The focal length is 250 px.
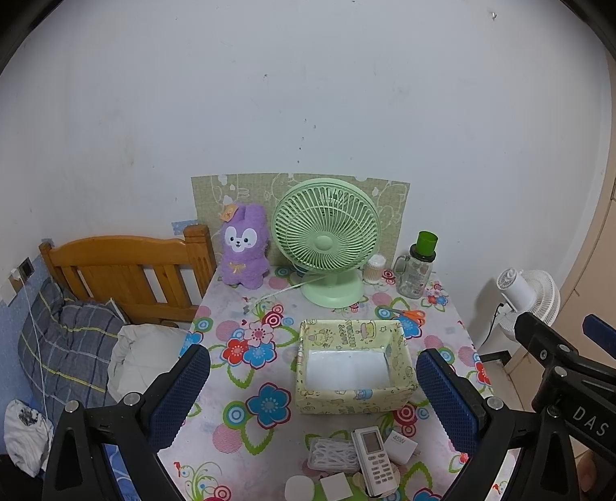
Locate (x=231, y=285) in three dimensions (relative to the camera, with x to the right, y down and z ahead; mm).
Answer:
(-219, 97, 679)

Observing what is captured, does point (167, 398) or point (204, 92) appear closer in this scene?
point (167, 398)

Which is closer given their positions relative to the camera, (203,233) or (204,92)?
(204,92)

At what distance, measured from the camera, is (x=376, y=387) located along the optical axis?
416 mm

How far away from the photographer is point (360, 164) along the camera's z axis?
60.7 cm

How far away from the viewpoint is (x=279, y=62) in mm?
462

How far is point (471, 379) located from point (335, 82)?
75.5 cm

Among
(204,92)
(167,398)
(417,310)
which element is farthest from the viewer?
(417,310)

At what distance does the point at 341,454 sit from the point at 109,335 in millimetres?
872

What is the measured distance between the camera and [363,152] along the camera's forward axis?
588 mm

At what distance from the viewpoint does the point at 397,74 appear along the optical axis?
470 millimetres

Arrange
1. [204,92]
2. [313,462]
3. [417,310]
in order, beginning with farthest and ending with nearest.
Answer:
1. [417,310]
2. [204,92]
3. [313,462]

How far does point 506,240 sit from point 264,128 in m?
0.89

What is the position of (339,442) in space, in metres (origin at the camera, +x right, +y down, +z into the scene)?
(0.051, 0.312, 0.317)

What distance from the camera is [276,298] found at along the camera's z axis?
0.64m

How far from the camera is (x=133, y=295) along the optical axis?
79.8cm

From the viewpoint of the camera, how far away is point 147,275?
775 millimetres

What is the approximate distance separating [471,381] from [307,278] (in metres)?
0.51

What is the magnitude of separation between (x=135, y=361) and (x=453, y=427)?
2.284 ft

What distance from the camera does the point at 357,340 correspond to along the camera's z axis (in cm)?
47.0

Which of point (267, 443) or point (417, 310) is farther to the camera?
point (417, 310)

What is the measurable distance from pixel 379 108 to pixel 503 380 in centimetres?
163.4

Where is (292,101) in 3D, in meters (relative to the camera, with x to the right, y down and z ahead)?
(-0.037, -0.359, 0.519)
